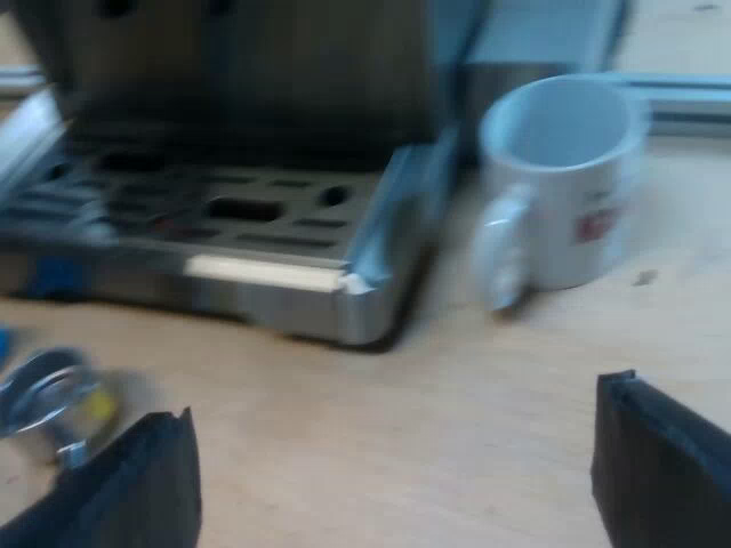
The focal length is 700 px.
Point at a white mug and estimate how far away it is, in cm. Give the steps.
Pixel: (562, 142)
Edges: (556, 288), (566, 75)
Size in pixels = sqrt((566 - 556)^2 + (288 - 75)^2) = 213 px
True size: about 12.2 cm
Depth = focal length * true size / size in pixels = 700 * 12.2 / 213 = 40.1 cm
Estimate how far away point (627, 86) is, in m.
0.494
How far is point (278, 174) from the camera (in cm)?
45.7
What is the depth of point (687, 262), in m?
0.417
